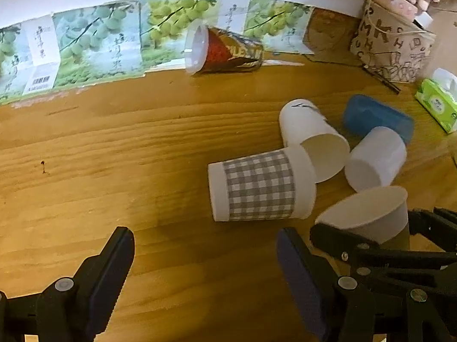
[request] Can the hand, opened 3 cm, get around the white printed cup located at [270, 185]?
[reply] No.
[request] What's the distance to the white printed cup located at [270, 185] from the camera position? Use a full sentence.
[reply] Relative to the camera, the white printed cup located at [270, 185] sits at a depth of 20.4 cm.
